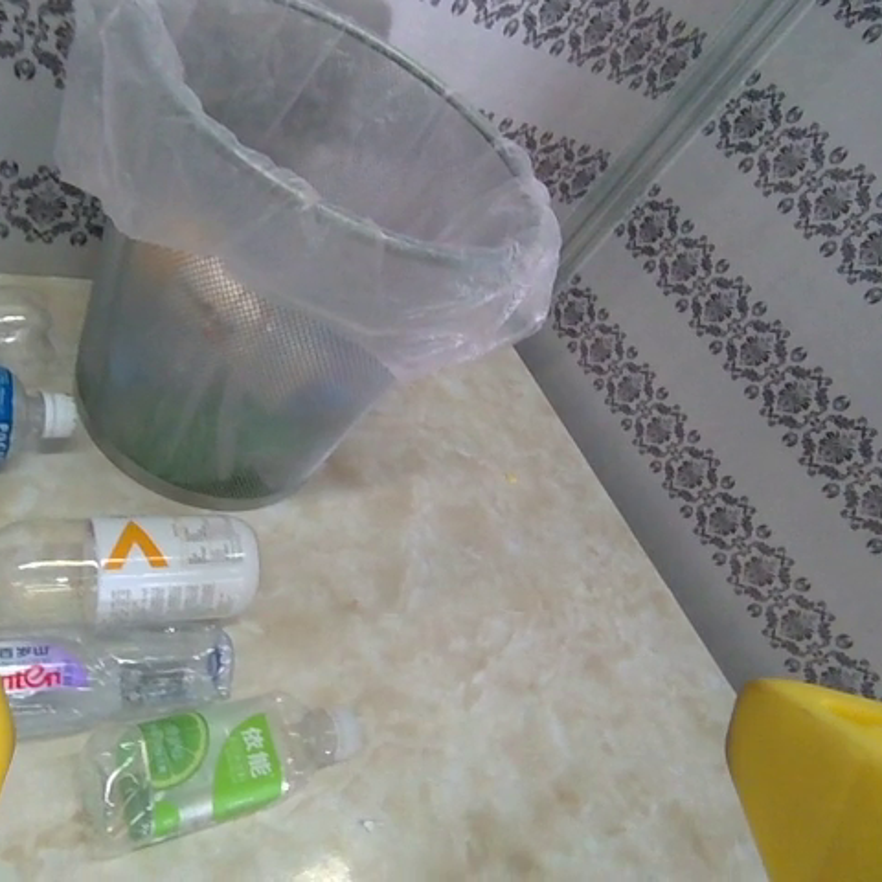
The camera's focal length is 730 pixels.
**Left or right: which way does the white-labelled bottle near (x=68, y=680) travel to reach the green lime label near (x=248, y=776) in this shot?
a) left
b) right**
b) right

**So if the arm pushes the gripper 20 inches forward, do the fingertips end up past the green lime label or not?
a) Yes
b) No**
a) Yes

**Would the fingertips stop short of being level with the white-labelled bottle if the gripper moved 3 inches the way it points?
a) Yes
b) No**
a) Yes

